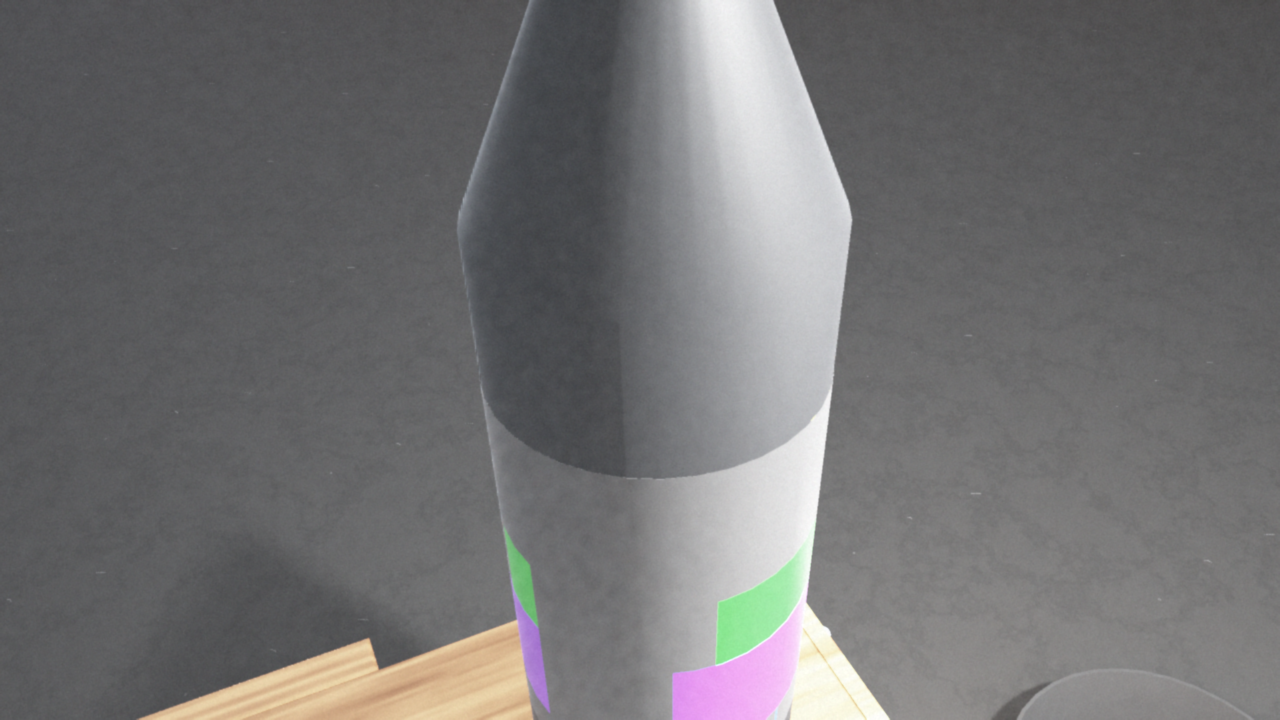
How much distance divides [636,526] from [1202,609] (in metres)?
0.964

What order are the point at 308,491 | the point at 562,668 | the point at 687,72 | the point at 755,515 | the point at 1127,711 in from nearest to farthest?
1. the point at 687,72
2. the point at 755,515
3. the point at 562,668
4. the point at 1127,711
5. the point at 308,491

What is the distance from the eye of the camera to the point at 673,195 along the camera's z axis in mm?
161

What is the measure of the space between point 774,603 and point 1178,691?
2.601 feet

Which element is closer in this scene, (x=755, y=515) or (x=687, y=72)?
(x=687, y=72)

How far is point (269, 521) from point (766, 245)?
102.8 cm

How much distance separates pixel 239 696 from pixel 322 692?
1.05 inches

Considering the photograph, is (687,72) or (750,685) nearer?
(687,72)

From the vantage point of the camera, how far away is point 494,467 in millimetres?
223

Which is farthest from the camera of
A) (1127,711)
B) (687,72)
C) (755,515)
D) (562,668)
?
(1127,711)

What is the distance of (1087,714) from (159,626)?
862mm

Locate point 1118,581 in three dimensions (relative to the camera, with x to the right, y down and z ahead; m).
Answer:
(0.473, 0.219, 0.996)

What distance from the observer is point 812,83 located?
1.971m

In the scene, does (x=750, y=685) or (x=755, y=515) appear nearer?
(x=755, y=515)

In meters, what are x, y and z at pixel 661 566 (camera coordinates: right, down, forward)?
(0.004, 0.042, 0.203)

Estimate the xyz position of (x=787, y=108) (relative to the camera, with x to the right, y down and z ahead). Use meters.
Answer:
(0.025, -0.042, 0.168)

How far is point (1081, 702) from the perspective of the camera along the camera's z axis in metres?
0.865

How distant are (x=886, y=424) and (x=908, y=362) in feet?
0.416

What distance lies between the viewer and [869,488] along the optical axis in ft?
3.622

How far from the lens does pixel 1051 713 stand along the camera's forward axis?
85.4cm

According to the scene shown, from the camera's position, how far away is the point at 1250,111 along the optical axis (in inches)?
71.94

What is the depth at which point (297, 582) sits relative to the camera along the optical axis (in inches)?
40.10

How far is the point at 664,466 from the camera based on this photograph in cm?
18.6
